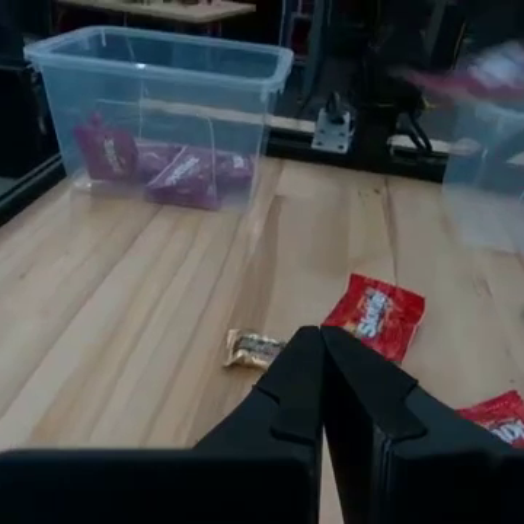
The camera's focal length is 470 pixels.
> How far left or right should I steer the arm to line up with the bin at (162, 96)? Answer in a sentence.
Measured left/right from the fingertips, the bin at (162, 96) sits 117 mm left.
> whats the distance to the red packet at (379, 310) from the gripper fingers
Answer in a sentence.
The straight-line distance between the gripper tips and the red packet at (379, 310) is 293 mm.
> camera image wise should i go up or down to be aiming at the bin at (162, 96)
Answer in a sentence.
Aiming the end effector at the bin at (162, 96) requires, in the camera image, a move up.
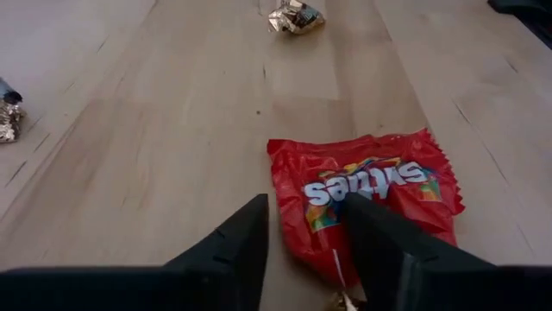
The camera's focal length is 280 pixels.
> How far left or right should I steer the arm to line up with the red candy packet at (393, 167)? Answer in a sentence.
Measured left/right from the fingertips, the red candy packet at (393, 167) sits 34 mm right.
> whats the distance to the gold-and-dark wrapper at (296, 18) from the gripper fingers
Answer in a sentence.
The straight-line distance between the gripper tips and the gold-and-dark wrapper at (296, 18) is 143 mm.
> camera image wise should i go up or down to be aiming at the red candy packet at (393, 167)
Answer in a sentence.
Aiming the end effector at the red candy packet at (393, 167) requires, in the camera image, a move up.
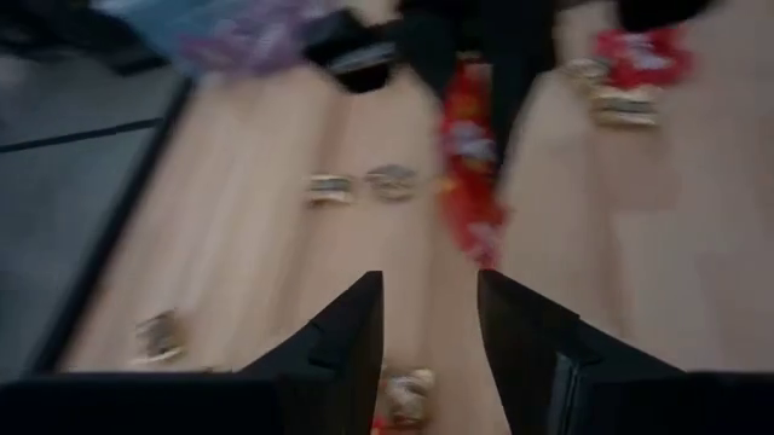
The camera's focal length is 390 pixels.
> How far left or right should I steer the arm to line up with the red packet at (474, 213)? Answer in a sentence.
Measured left/right from the fingertips, the red packet at (474, 213) sits 22 mm right.
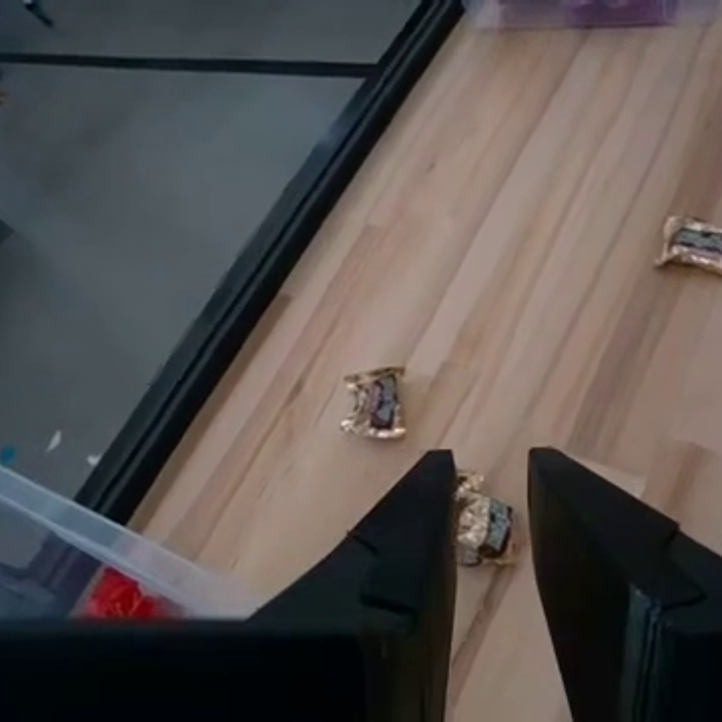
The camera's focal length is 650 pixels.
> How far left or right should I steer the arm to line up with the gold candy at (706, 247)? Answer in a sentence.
Measured left/right from the fingertips, the gold candy at (706, 247) sits 151 mm right.
